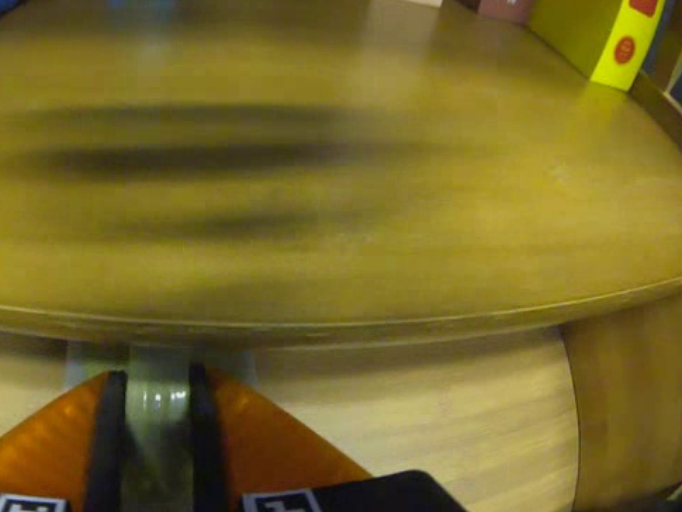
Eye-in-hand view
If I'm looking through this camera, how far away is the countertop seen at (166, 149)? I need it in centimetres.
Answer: 10.0 centimetres.
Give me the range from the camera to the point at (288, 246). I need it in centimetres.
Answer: 9.2 centimetres.
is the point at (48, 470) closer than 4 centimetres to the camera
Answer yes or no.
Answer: No.
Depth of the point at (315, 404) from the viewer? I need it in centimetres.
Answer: 19.7 centimetres.
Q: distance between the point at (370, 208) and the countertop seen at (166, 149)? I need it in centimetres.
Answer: 5.0 centimetres.
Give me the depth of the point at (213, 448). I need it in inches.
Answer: 3.8 inches.
